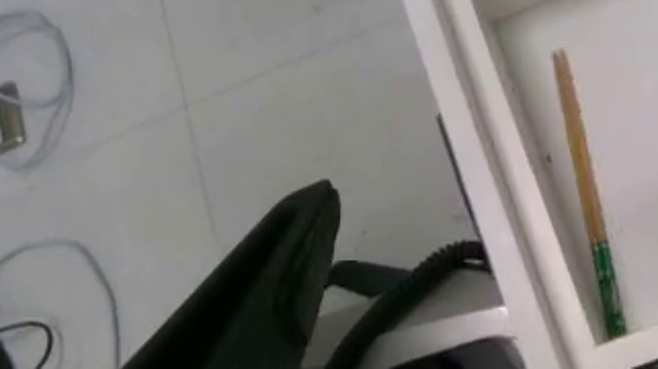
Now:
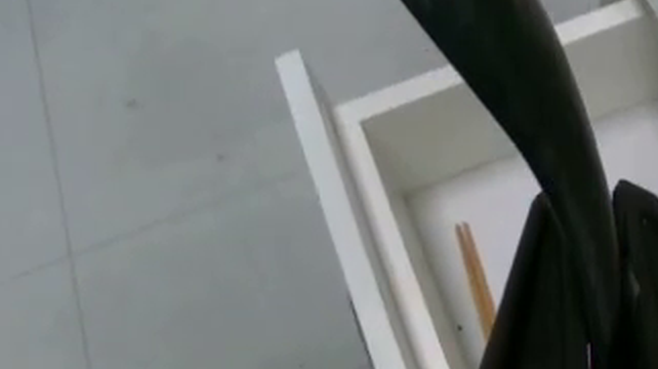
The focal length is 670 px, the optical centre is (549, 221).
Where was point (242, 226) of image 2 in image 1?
[339, 76]
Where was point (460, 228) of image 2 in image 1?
[556, 56]
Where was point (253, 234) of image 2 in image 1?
[349, 84]
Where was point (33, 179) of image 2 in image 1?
[148, 32]
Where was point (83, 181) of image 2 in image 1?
[191, 33]
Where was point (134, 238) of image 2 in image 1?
[240, 88]
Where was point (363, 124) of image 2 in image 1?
out of view
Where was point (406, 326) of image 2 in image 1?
[494, 139]
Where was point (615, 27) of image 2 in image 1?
out of view
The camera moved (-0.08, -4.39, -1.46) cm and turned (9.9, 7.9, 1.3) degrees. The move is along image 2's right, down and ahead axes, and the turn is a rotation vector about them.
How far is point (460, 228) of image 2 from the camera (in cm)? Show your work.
In image 1: (556, 56)
Lens distortion: small
With the camera's turn undone = (556, 56) rotated by (-9.9, -7.9, -1.3) degrees = (462, 175)
Disparity in y = 175 − 228 = -53 px
Pixels from centre = 175 − 221 = -46 px
Depth = (focal length × move down − pixels from centre × move ahead) / disparity = (670 × (-4.39) − (-46) × (-1.46)) / (-53) = (-2941.3 − 67.16) / (-53) = -3008.46 / (-53) = 56.8 cm
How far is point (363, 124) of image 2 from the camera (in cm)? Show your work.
In image 1: out of view, so can't triangulate
Depth by eye ≈ 47.2 cm
